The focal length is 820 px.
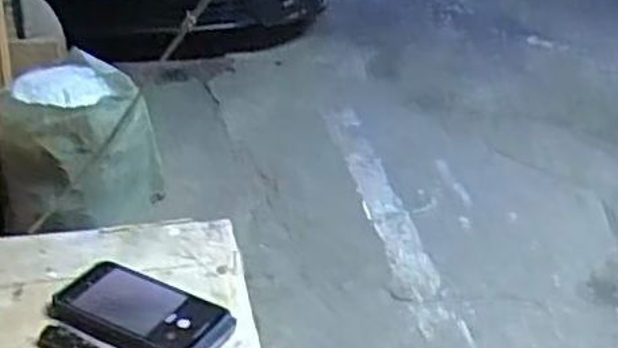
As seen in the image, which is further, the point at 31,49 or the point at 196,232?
the point at 31,49

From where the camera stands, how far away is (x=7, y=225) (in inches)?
68.31

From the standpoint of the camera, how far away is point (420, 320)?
2054 millimetres

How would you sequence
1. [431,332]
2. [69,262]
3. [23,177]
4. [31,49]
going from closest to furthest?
[69,262], [23,177], [31,49], [431,332]

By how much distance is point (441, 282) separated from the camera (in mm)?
2180

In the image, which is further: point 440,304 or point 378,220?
point 378,220

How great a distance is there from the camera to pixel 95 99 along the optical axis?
160.5 cm

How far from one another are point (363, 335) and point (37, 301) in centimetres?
125.3

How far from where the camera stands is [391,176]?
2.480 meters

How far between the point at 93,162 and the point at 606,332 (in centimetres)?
131.2

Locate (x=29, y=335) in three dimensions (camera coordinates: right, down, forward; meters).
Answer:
(-0.263, 0.152, 0.779)

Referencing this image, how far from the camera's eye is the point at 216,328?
2.461 feet

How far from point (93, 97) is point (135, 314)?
3.034ft

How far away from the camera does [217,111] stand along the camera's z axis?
2.967 metres

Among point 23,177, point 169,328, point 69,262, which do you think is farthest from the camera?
point 23,177

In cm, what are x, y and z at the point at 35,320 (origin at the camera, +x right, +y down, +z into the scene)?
(-26.1, 14.0, 79.2)

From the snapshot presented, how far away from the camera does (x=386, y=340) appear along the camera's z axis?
77.59 inches

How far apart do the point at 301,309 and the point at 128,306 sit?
1.273m

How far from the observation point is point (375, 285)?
2.141 meters

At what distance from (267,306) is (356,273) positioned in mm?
260

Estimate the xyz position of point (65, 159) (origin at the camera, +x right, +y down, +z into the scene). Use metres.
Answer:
(-0.470, -0.027, 1.600)

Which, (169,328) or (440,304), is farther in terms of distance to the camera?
(440,304)

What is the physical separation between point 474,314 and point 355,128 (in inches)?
41.49
